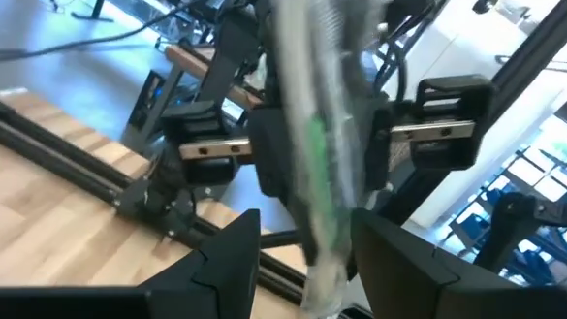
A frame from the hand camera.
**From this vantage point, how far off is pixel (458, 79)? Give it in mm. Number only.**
164

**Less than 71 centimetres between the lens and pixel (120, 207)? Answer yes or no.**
yes

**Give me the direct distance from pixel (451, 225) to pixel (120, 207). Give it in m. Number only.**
4.578

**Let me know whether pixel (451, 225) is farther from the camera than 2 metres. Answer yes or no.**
yes

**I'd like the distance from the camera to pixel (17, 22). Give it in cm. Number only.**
277.3

